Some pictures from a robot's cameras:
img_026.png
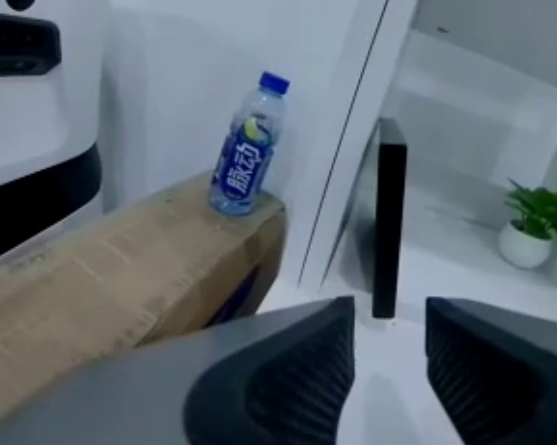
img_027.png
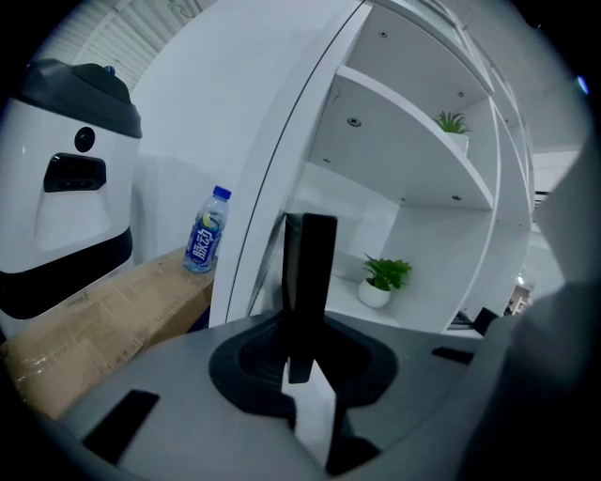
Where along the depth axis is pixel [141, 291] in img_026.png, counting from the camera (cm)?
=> 31.0 cm
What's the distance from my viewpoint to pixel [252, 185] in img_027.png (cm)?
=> 8.4 cm
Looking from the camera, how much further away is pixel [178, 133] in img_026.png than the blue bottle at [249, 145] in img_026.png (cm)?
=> 21.4 cm
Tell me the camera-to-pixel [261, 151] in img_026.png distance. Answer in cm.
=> 42.5 cm
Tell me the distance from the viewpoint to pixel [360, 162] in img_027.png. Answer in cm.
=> 20.5 cm
